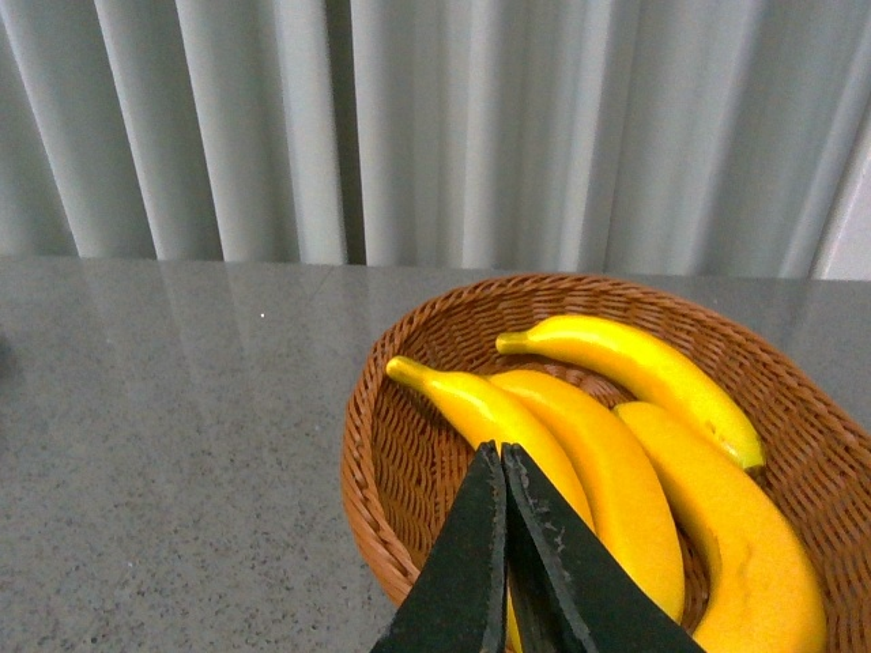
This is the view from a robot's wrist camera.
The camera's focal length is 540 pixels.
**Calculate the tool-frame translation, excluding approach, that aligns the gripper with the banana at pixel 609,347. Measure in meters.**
0.114 meters right and 0.133 meters down

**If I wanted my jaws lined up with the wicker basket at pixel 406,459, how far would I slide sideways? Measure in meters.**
0.026 meters left

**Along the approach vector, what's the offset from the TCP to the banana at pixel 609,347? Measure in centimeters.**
25.4 centimeters

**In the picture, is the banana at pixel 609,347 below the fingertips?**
no

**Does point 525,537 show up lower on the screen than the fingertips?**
yes

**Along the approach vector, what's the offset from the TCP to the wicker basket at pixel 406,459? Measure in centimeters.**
15.3 centimeters

